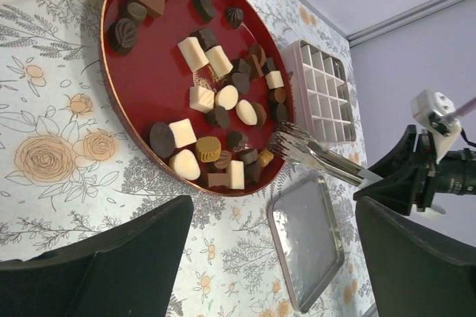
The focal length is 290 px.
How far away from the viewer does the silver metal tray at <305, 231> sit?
It's roughly 49.7 centimetres from the lens.

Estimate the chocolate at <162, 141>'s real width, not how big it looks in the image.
2.4 centimetres

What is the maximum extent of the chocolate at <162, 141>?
About 3.7 centimetres.

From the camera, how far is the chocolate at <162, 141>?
Estimated at 29.1 centimetres.

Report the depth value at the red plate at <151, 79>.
Its depth is about 30.9 centimetres.

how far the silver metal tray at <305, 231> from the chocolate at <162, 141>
I get 29.7 centimetres.

